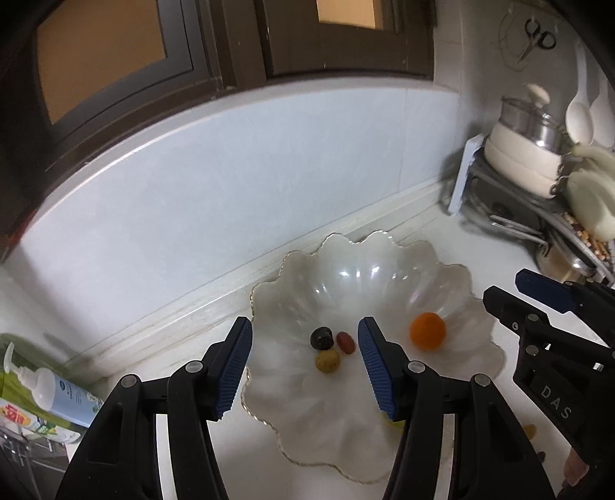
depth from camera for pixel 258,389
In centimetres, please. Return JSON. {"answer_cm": 19.9}
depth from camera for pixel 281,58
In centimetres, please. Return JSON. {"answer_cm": 20.4}
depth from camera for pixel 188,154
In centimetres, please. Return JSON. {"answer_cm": 17.7}
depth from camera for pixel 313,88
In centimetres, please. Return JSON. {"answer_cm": 20.6}
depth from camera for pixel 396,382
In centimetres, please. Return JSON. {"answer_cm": 6.9}
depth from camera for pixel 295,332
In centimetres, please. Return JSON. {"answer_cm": 27.5}
